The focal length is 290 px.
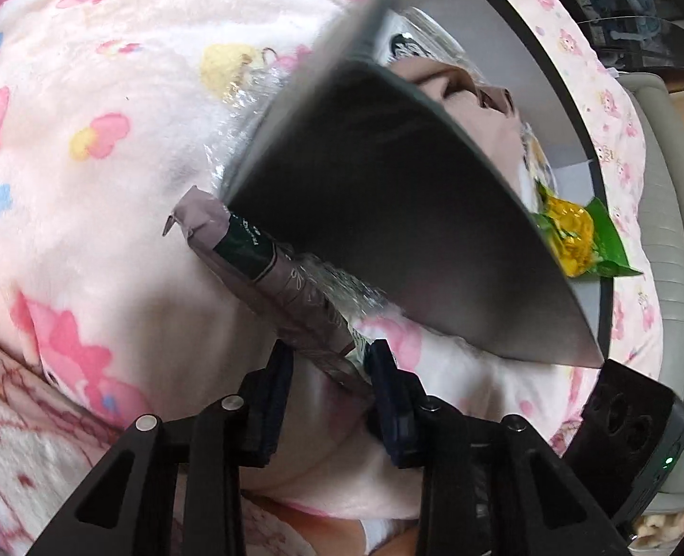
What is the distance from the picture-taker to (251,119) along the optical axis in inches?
5.03

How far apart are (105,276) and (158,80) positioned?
0.102 m

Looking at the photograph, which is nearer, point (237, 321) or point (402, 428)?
point (402, 428)

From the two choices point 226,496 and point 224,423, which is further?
point 224,423

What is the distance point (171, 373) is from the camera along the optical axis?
4.08 inches

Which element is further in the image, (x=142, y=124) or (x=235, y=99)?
(x=235, y=99)

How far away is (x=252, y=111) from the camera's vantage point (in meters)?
0.128

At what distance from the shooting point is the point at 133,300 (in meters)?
0.098

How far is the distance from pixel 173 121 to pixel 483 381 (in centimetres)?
25.1

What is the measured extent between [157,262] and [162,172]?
4.0 centimetres

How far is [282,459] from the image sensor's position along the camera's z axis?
124 mm

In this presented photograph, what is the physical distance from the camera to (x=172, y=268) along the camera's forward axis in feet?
0.353

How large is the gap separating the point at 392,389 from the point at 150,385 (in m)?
0.097

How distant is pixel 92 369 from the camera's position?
84mm

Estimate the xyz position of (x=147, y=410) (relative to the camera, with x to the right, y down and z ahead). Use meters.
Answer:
(-0.082, 0.057, 0.096)

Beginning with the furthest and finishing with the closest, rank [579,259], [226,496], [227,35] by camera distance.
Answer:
[579,259] > [227,35] > [226,496]

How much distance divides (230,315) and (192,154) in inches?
2.96

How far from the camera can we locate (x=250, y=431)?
6.8 cm

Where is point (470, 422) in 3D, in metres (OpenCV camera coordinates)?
(0.037, 0.041, 0.070)

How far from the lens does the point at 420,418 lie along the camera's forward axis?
0.074m

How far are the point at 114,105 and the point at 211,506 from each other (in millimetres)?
162

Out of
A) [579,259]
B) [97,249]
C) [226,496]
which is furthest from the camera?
[579,259]

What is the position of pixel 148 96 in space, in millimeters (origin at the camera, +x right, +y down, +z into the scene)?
(-94, -90, 100)
